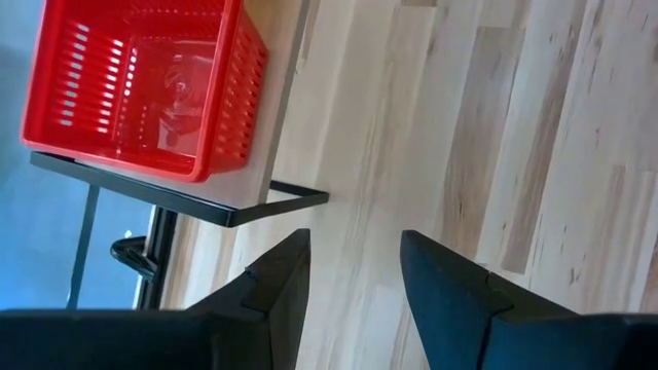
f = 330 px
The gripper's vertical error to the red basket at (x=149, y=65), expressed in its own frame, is 0.058 metres up.
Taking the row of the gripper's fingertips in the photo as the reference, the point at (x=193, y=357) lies below it.
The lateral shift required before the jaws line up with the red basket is 0.159 metres left.
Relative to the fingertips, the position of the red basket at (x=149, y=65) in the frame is higher.
